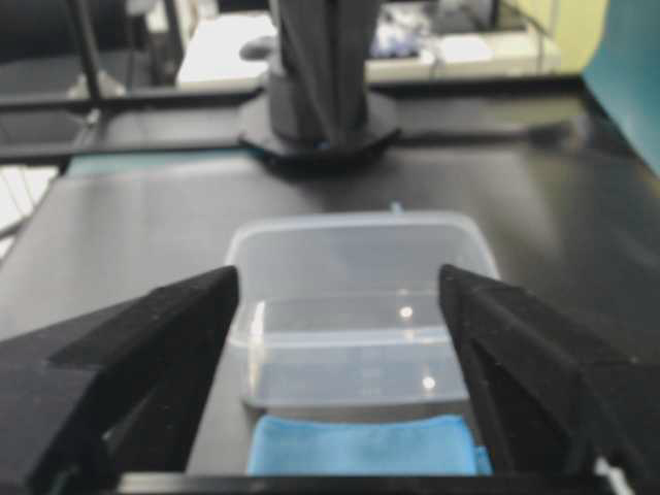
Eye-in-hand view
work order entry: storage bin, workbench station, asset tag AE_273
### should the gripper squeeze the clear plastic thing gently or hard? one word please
gently

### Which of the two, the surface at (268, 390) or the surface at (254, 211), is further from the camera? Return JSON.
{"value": "surface at (254, 211)"}

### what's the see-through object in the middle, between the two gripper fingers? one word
container

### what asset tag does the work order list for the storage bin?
asset tag AE_273

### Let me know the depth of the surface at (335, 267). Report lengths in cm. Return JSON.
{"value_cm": 57.2}

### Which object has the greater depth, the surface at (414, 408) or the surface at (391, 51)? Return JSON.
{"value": "surface at (391, 51)"}

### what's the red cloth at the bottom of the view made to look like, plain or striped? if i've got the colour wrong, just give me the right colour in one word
blue

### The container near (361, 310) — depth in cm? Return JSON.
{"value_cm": 56.7}

